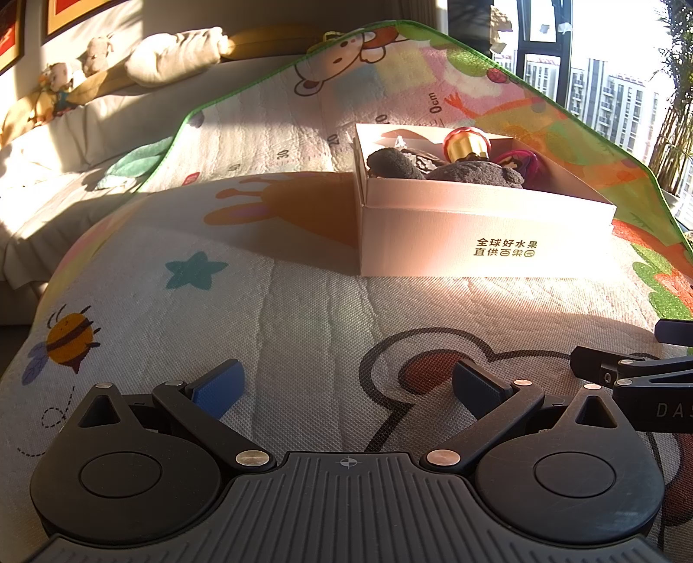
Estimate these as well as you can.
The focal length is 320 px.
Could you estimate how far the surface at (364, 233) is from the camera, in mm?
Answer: About 196mm
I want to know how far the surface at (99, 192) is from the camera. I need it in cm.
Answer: About 63cm
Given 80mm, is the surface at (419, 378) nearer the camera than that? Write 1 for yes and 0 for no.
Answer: 0
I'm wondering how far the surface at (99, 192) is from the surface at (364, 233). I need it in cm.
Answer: About 80cm
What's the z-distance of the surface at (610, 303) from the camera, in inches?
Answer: About 8in
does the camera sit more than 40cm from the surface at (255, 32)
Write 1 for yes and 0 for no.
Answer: 1
